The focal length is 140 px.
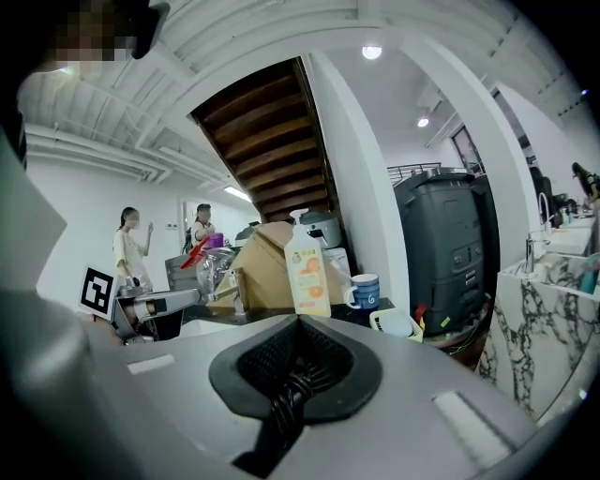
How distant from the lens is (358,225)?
3.730 ft

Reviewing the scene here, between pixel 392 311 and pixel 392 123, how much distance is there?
6.324 m

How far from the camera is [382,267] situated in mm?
683

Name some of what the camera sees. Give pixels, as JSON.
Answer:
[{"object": "black twisted cord", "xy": [286, 398]}]

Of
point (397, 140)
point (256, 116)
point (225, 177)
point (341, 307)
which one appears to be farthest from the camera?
point (397, 140)

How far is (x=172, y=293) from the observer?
16.3cm

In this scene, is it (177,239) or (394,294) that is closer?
(394,294)

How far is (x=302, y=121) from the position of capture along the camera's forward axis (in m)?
1.332

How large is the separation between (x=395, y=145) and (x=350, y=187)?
512.8 centimetres

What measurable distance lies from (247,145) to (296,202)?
111.8cm

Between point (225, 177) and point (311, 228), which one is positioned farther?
point (225, 177)

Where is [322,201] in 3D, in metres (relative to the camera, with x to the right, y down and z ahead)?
(0.382, -0.687, 2.292)

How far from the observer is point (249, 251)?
0.476 meters

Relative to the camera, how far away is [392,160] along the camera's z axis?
13.539 ft

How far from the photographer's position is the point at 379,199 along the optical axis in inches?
23.37

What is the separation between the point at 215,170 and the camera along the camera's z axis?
2043 mm

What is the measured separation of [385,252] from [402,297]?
23.4cm

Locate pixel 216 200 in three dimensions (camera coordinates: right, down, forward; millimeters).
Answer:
(-1915, -961, 2886)
